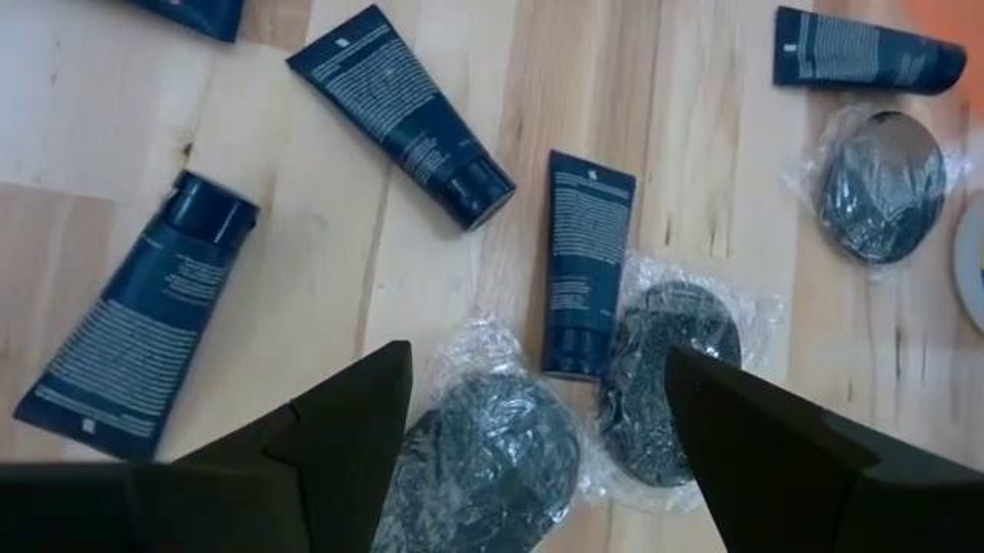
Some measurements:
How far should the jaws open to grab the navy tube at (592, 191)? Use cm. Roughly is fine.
3 centimetres
